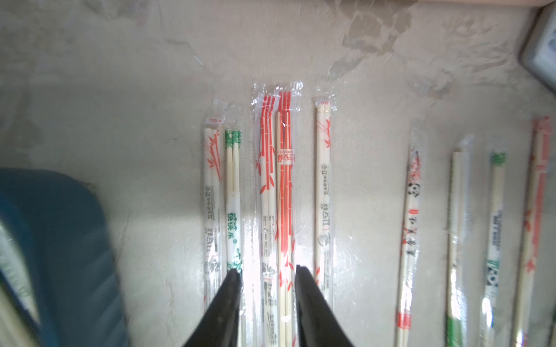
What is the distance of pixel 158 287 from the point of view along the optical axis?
0.15 metres

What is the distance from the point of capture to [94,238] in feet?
0.41

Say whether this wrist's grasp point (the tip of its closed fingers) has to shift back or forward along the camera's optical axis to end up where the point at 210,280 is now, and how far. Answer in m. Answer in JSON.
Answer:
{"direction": "forward", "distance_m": 0.052}

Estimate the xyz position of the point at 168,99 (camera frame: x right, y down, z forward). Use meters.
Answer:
(-0.075, -0.047, 0.141)

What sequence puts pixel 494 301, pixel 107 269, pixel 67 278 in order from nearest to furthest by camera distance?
pixel 67 278
pixel 107 269
pixel 494 301

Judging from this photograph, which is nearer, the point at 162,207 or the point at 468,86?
the point at 162,207

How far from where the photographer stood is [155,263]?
146 millimetres

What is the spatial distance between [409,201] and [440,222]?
0.128 ft

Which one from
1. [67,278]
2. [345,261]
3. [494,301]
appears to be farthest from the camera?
[494,301]

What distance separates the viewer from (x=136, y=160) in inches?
5.53

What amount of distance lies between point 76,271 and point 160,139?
86mm

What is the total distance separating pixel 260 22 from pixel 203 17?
0.137 feet

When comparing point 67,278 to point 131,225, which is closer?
point 67,278

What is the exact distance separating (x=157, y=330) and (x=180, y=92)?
0.556 feet

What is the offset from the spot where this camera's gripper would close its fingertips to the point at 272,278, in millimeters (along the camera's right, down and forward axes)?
(0, 31, 61)

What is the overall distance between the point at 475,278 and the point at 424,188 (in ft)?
0.34

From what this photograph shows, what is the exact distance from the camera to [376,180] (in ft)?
0.55

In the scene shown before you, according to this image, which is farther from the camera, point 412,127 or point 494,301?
point 494,301

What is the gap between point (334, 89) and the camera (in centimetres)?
15.8

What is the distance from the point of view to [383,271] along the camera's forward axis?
0.17m

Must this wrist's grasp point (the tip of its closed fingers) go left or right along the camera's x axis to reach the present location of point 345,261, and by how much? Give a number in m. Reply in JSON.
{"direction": "right", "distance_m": 0.064}

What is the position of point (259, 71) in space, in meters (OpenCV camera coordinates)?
(-0.010, -0.070, 0.149)

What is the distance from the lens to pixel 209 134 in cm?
14.4

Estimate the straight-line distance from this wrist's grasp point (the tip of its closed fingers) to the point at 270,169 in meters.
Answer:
0.07

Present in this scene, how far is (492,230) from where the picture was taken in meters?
0.19

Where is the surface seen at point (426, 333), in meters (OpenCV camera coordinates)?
(0.146, 0.145, 0.183)

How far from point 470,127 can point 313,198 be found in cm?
16.0
